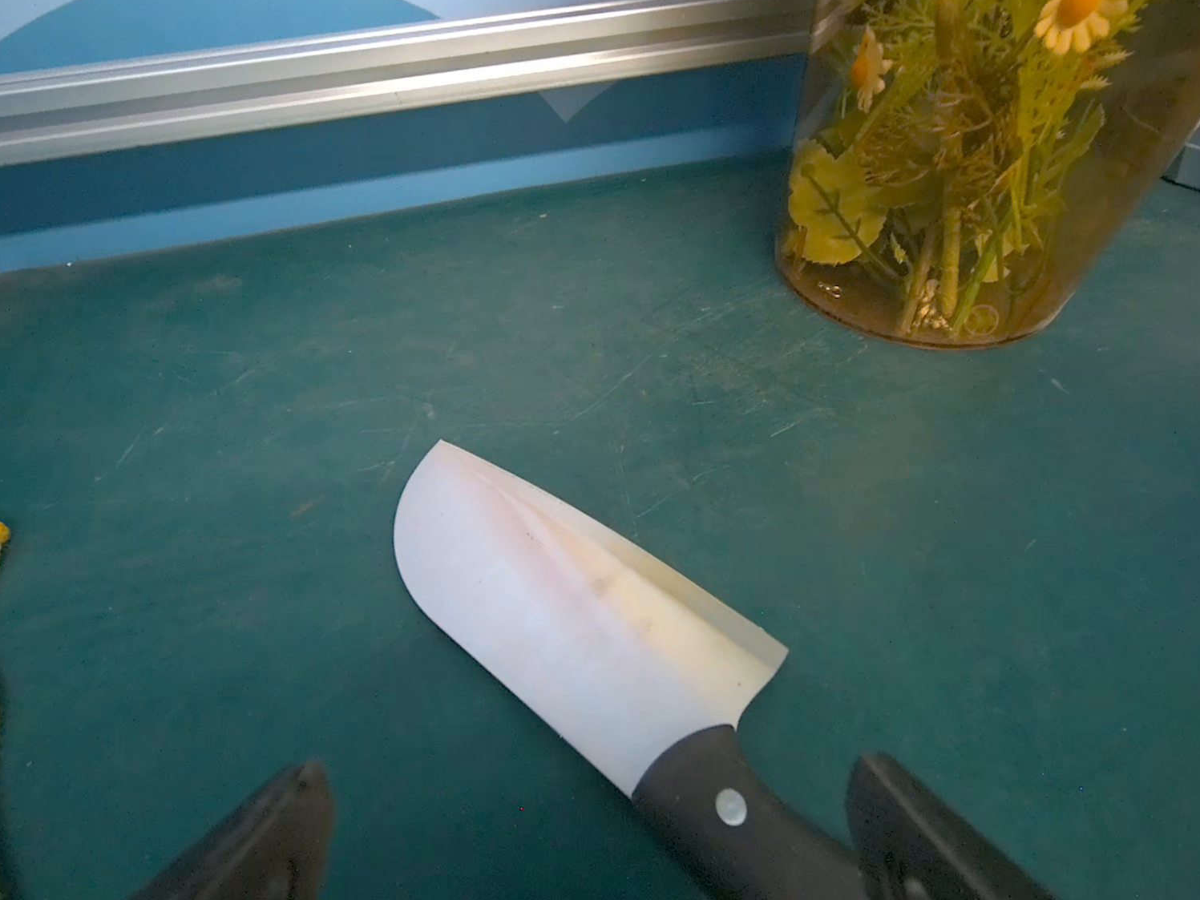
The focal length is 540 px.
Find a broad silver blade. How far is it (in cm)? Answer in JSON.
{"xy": [609, 643], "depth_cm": 15.7}
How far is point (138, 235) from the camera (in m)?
0.346
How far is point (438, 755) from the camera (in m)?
0.151
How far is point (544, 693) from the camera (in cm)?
15.4
